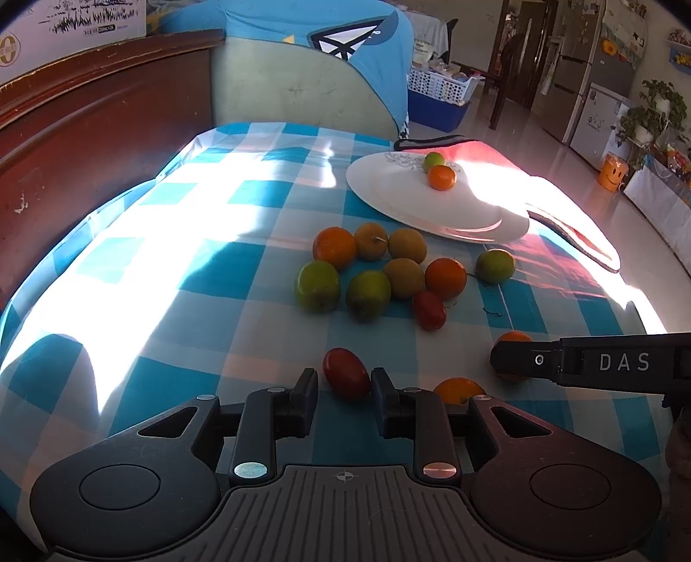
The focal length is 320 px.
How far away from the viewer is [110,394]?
0.484 ft

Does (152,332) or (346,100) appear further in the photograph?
(346,100)

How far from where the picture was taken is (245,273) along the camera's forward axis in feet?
0.743

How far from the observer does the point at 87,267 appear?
0.212 metres

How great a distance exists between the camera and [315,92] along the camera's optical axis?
429 millimetres

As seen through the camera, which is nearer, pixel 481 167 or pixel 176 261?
pixel 176 261

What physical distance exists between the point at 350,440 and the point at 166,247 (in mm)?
210

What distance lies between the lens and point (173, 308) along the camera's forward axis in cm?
19.7

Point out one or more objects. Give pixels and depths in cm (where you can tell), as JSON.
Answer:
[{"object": "blue cushion", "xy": [270, 20]}, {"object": "dark wooden headboard", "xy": [87, 143]}, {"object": "red tomato", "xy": [346, 373], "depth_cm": 15.4}]

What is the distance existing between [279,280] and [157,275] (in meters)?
0.098

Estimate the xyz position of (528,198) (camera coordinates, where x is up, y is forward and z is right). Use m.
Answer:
(0.127, 0.347, 0.230)

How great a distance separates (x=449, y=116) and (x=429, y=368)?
6.061 ft

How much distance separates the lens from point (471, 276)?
0.249 metres

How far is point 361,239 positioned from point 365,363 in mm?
95

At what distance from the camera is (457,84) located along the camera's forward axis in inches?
54.91

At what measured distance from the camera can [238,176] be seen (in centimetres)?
33.4

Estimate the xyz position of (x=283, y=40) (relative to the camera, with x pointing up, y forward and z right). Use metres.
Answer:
(0.390, 0.365, -0.094)

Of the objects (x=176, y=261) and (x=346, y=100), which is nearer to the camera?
(x=176, y=261)
